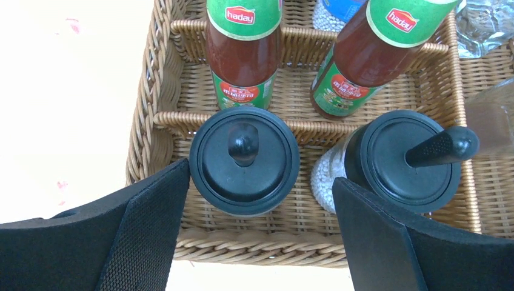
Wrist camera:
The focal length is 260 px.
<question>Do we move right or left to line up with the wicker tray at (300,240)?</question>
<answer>With respect to the fingers, the wicker tray at (300,240) is located on the right.</answer>
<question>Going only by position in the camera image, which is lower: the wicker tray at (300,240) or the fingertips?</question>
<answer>In the camera image, the wicker tray at (300,240) appears lower than the fingertips.</answer>
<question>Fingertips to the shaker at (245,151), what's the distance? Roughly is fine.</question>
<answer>The separation between the fingertips and the shaker at (245,151) measures 0.04 meters.</answer>
